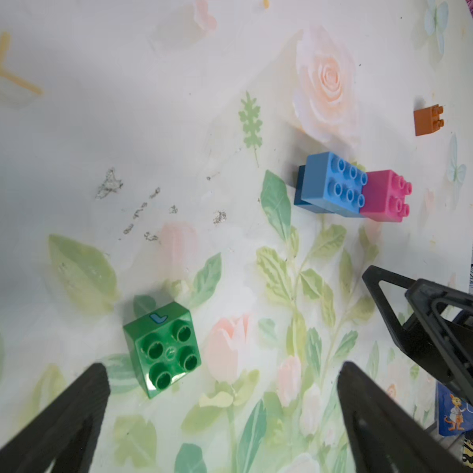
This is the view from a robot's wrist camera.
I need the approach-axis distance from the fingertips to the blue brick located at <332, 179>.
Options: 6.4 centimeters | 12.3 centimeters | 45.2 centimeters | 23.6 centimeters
12.3 centimeters
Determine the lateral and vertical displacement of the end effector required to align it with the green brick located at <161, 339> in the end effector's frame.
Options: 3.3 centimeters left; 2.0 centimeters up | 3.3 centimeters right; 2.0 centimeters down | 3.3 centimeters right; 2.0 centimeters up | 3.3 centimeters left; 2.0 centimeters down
3.3 centimeters left; 2.0 centimeters down
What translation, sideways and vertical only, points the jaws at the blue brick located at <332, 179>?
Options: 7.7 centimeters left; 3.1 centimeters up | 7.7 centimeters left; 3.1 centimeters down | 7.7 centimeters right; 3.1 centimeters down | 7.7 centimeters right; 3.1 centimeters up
7.7 centimeters right; 3.1 centimeters up
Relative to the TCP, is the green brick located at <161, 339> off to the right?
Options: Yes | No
No
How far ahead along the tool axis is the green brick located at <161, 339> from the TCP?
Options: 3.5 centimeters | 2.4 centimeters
3.5 centimeters
